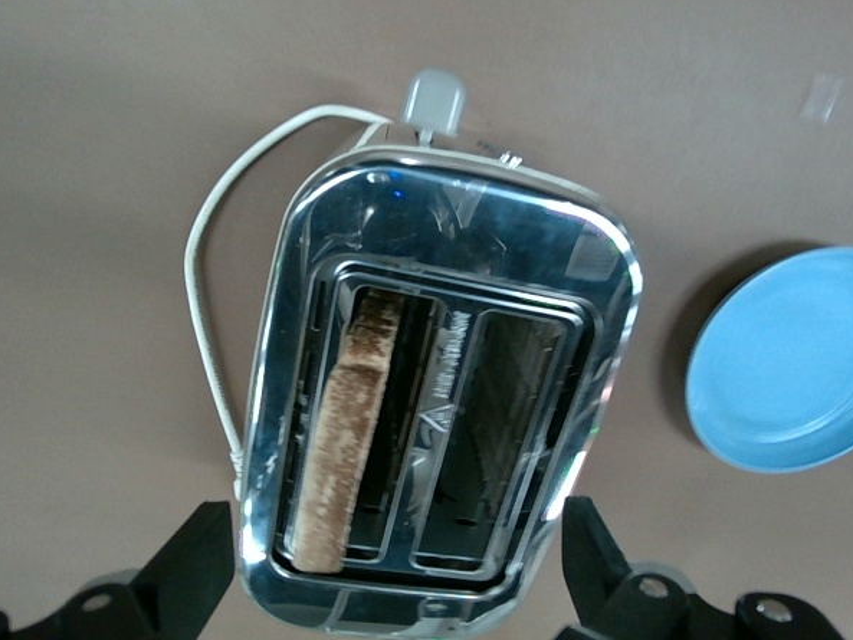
Q1. Would a 0.03 metres advance of the TCP along its approach vector fall short of the toaster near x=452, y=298?
A1. yes

Q2. What left-right and up-down translation of the end effector aligns it with the toaster, leaving depth alone? Answer in meters. Leave out the unit. Positive means right and up.
A2. 0.017, 0.058

Q3. how much do we shift the wrist sideways to center the fingers on the blue plate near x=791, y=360
Answer in meters. Leave out the unit. Count right as positive.
A3. 0.303

Q4. Depth estimate for the blue plate, please. Answer in meters. Leave out the unit.
A4. 0.455

